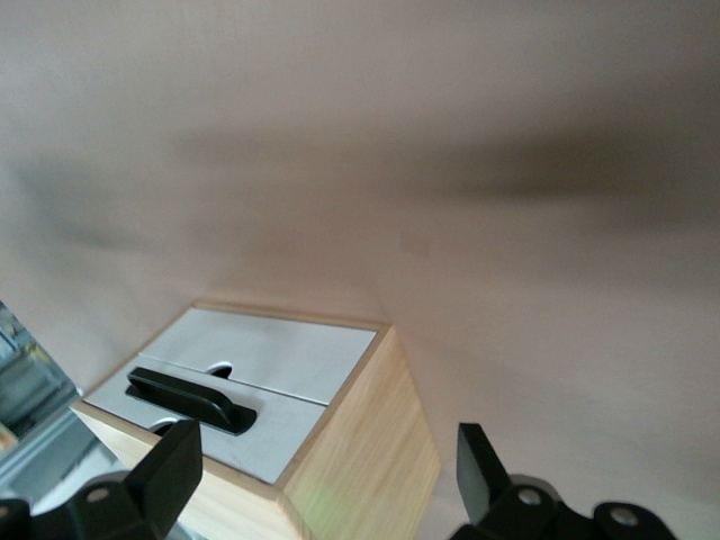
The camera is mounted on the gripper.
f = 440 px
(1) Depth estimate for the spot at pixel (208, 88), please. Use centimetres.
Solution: Maybe 38.4 centimetres.
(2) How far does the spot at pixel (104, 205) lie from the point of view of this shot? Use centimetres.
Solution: About 60.9 centimetres.
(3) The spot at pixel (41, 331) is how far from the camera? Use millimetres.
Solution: The depth is 1240 millimetres.
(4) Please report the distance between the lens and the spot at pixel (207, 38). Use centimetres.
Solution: Somewhere near 35.3 centimetres.
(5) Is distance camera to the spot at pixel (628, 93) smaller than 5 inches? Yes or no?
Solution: No
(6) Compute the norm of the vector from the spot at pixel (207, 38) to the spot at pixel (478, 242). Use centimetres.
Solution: Approximately 27.5 centimetres.
